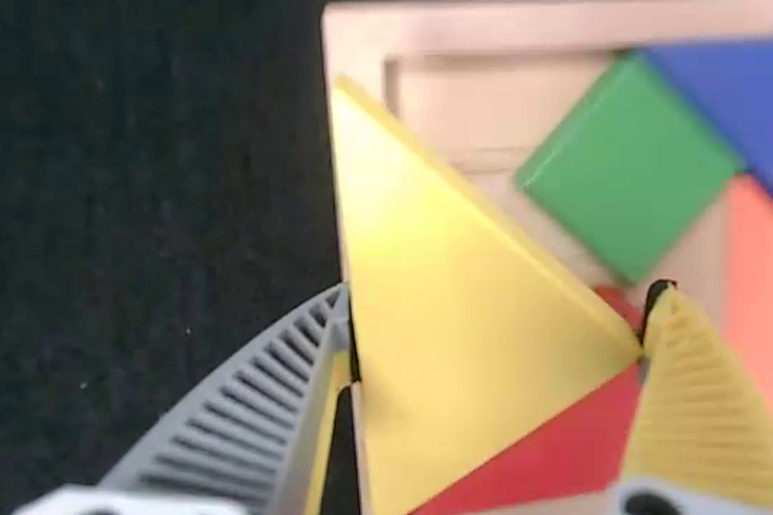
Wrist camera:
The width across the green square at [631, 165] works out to 3 centimeters.
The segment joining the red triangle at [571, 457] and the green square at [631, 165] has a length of 7 centimeters.
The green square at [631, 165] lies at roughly 13 centimeters from the camera.
